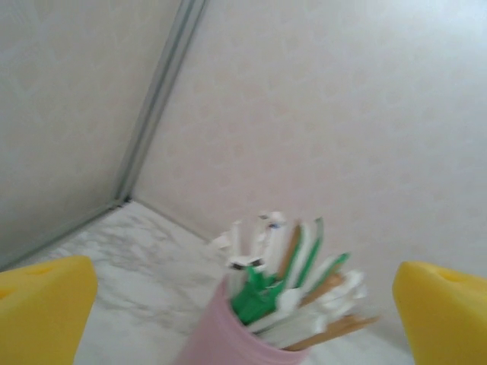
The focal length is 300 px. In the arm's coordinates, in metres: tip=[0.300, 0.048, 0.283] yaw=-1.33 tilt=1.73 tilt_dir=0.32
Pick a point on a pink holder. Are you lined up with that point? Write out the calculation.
Pink holder: pixel (221, 341)
Going straight down, the gripper lands: below the image
Error right in the image ≈ 0.046 m
Error up in the image ≈ 0.113 m
Image right, in the arm's axes = (cos(yaw), sin(yaw)) = (cos(-1.33), sin(-1.33)) = (0.238, -0.971)
Image up, in the arm's axes = (-sin(yaw), cos(yaw)) = (0.971, 0.238)
Move = error right · image right + error up · image up = 0.046 · (0.238, -0.971) + 0.113 · (0.971, 0.238) = (0.121, -0.018) m
New position = tip + move = (0.300, 0.048) + (0.121, -0.018) = (0.421, 0.030) m
Length of the move = √(0.121² + (-0.018)²) = 0.122 m
Lined up (within 0.02 m)? 0.122 ≥ 0.02, so no
